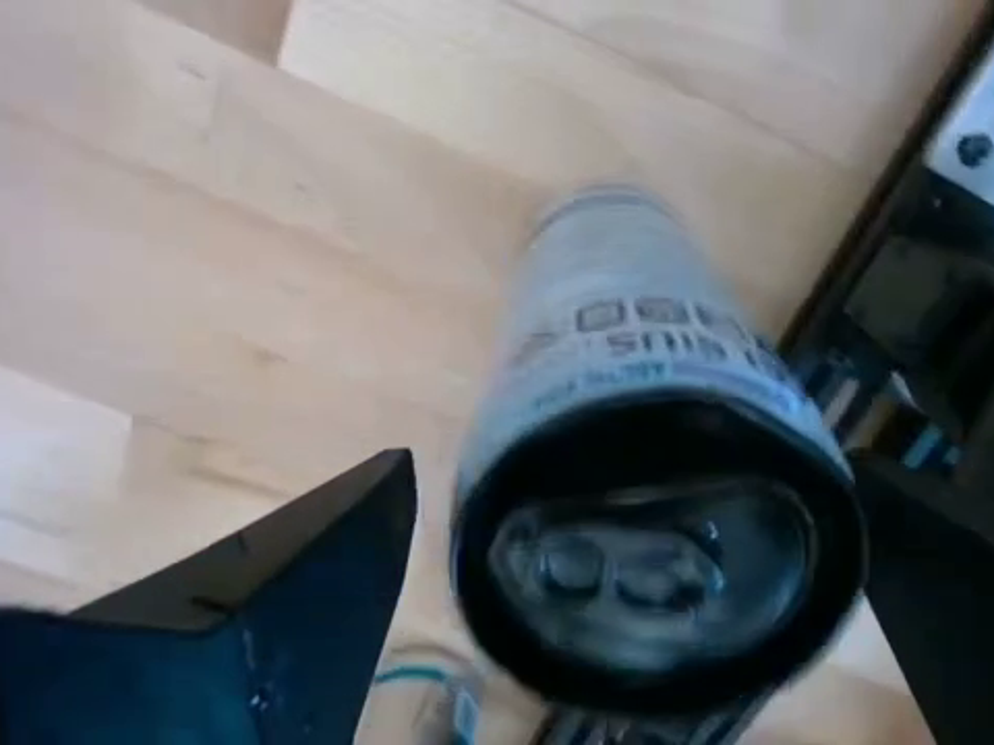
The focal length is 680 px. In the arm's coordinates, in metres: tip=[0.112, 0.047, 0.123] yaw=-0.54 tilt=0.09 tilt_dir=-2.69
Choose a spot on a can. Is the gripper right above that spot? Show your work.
Can: pixel (659, 551)
Spot straight below the gripper: (639, 488)
Error right in the picture ≈ 0.002 m
Error up in the picture ≈ 0.007 m (as if seen from straight overhead; perspective puts the point's pixel below the landing spot)
Picture right, in the arm's axes = (cos(yaw), sin(yaw)) = (cos(-0.54), sin(-0.54)) = (0.858, -0.514)
Picture up, in the arm's axes = (-sin(yaw), cos(yaw)) = (0.514, 0.858)
Move = error right * picture right + error up * picture up = 0.002 * (0.858, -0.514) + 0.007 * (0.514, 0.858) = (0.005, 0.005) m
Goal = tip + move = (0.112, 0.047) + (0.005, 0.005) = (0.117, 0.052) m
Distance to move = sqrt(0.005^2 + 0.005^2) = 0.007 m
Lined up (within 0.02 m)? 0.007 < 0.02, so yes
